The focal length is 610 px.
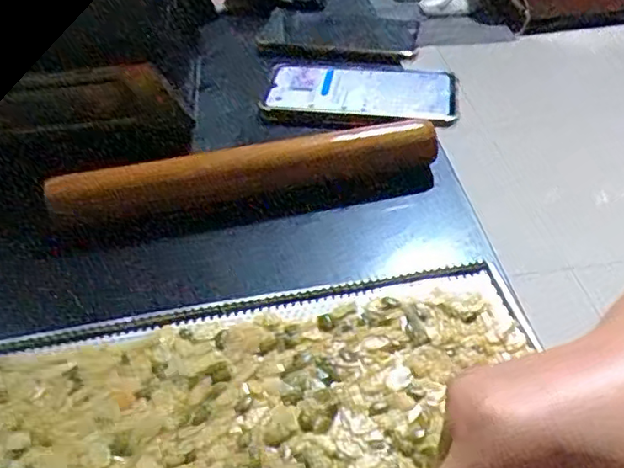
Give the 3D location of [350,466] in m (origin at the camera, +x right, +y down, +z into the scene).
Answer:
(0.018, 0.111, 0.292)

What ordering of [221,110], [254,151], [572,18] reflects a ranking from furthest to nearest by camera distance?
[572,18], [221,110], [254,151]

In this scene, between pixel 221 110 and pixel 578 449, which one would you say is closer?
pixel 578 449

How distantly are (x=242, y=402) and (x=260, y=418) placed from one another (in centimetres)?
1.4

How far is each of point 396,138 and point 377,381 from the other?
0.636 ft

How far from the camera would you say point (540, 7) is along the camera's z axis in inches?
90.82

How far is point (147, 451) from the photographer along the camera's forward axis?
303mm

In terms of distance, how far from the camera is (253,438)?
11.97 inches

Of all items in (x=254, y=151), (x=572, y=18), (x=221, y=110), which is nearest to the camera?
(x=254, y=151)

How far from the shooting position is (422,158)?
45.0 cm

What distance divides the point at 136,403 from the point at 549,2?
2427 mm

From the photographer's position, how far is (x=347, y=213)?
1.455 ft

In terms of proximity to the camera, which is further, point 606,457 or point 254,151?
point 254,151

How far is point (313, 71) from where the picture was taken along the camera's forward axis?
553mm

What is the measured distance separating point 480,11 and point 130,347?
2.496 m

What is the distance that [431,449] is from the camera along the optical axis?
295 millimetres

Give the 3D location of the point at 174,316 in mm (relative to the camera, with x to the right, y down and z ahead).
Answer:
(-82, 49, 364)

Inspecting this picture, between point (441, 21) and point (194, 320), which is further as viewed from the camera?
point (441, 21)

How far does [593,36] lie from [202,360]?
2.534 meters

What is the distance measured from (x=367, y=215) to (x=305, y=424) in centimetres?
18.3

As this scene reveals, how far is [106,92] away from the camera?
45.9 centimetres

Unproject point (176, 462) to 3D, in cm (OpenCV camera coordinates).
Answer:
(-6.6, 11.1, 29.7)

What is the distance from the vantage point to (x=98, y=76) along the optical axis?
44.1 centimetres
